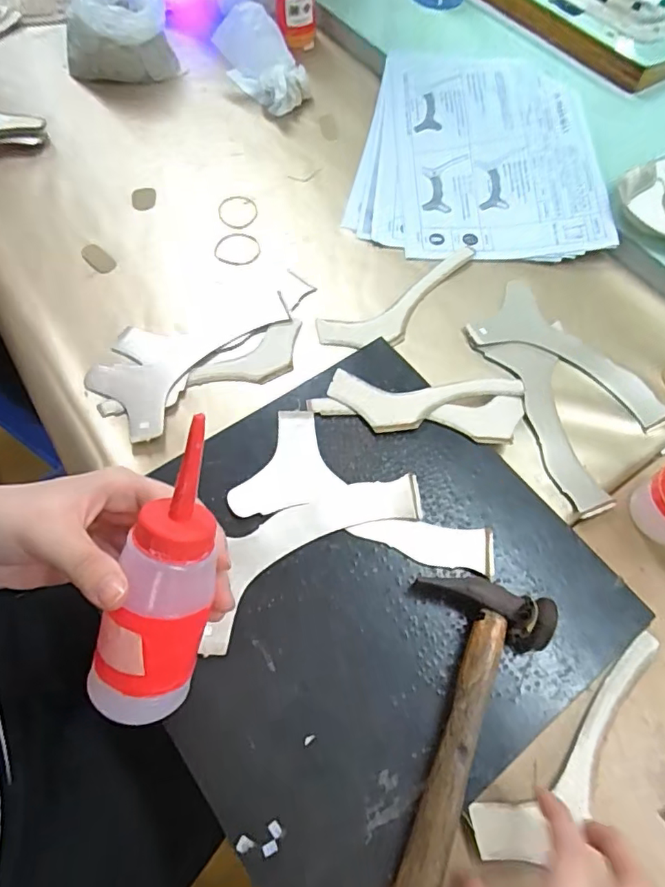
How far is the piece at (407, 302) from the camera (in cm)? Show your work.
Edge pixels: (317, 335), (472, 259)
Real size: about 16.4 cm
Size in pixels = sqrt((472 - 317)^2 + (335 - 259)^2) = 173 px
Focal length: about 530 px
Distance = focal length * real size / size in pixels = 530 * 16.4 / 173 = 50.2 cm
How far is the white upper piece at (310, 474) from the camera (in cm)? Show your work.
Edge pixels: (226, 495), (420, 497)
Real size: about 14.7 cm
Size in pixels = sqrt((420 - 226)^2 + (497 - 495)^2) = 194 px
Distance = focal length * real size / size in pixels = 530 * 14.7 / 194 = 40.2 cm
